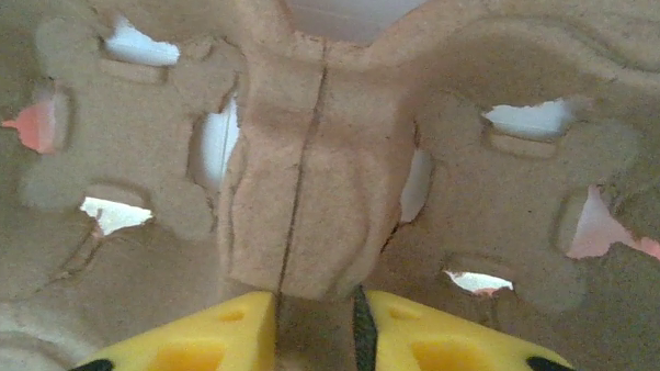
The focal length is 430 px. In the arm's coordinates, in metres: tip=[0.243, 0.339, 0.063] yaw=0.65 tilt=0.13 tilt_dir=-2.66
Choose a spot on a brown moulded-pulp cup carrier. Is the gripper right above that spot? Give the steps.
Brown moulded-pulp cup carrier: pixel (139, 133)
Spot straight below the gripper: (316, 313)
Offset right in the image: about -0.055 m
Offset up in the image: about 0.025 m
Image right, in the arm's axes = (cos(yaw), sin(yaw)) = (cos(0.65), sin(0.65)) = (0.796, 0.605)
Image up, in the arm's axes = (-sin(yaw), cos(yaw)) = (-0.605, 0.796)
Move = offset right * image right + offset up * image up = -0.055 * (0.796, 0.605) + 0.025 * (-0.605, 0.796) = (-0.059, -0.013) m
New position = tip + move = (0.243, 0.339) + (-0.059, -0.013) = (0.184, 0.326) m
Length of the move = sqrt((-0.059)^2 + (-0.013)^2) = 0.060 m
Lined up (within 0.02 m)? 0.060 >= 0.02, so no
